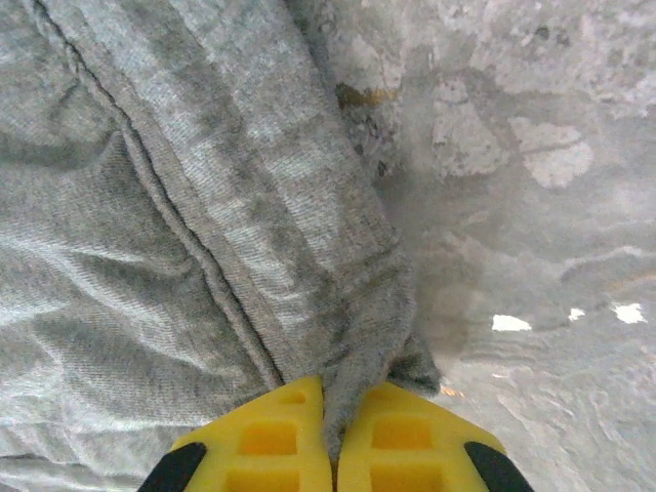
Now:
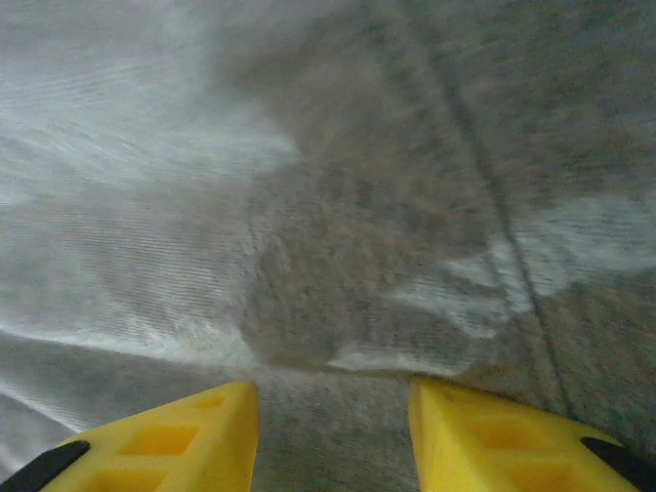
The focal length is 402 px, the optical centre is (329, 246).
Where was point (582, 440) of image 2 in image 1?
on the gripper
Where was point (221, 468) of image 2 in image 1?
on the gripper
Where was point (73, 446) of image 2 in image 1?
on the gripper
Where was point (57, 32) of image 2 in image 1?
out of view
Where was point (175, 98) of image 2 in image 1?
out of view
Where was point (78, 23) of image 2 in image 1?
out of view
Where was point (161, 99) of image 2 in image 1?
out of view
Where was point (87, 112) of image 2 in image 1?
out of view
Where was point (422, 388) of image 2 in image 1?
moved
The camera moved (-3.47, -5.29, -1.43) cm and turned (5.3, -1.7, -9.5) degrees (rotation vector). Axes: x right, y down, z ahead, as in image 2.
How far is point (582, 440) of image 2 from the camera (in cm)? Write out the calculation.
Match in image 1: it moves with the camera, so can't triangulate
Estimated depth: about 6.2 cm
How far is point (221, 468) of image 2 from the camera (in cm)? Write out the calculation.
Match in image 1: it moves with the camera, so can't triangulate
Estimated depth: about 6.6 cm
